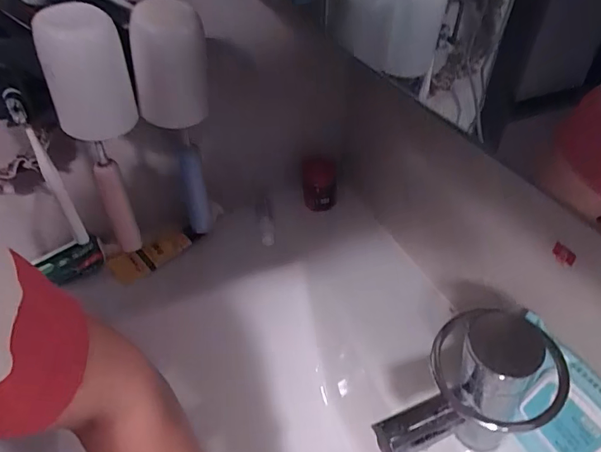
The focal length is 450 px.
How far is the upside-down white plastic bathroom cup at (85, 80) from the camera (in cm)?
39.3
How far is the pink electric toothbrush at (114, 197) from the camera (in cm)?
56.0
